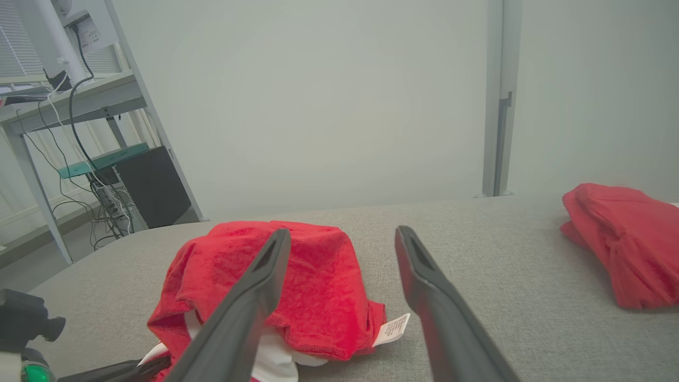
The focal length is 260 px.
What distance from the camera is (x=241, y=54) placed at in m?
0.693

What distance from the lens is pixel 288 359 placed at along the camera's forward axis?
184mm

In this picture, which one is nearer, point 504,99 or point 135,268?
point 135,268

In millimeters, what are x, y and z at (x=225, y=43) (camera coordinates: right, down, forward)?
(-301, -451, 689)

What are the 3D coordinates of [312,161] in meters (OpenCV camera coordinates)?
(-0.080, -0.155, 0.796)

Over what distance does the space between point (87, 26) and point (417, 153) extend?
1279 mm

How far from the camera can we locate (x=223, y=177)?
2.911 feet

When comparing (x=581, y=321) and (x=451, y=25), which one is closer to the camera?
(x=581, y=321)

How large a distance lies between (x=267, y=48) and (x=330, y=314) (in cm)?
71.3

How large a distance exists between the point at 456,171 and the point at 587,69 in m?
0.354

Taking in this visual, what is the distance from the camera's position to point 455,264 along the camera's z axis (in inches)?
11.62

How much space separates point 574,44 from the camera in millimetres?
543

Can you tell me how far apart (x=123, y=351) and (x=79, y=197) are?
282.1 cm

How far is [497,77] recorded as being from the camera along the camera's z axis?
60.5cm

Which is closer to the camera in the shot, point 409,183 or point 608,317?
point 608,317

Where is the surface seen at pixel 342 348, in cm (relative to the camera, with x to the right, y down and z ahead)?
(0.3, 9.9, 19.1)

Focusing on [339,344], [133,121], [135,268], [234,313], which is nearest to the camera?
[234,313]

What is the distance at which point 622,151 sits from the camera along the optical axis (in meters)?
0.614

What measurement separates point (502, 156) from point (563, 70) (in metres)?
0.222

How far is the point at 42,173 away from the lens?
2041mm

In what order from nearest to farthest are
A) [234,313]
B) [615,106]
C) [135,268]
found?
[234,313] → [135,268] → [615,106]

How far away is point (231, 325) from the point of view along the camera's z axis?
0.209 ft

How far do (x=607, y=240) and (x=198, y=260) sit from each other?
0.347m
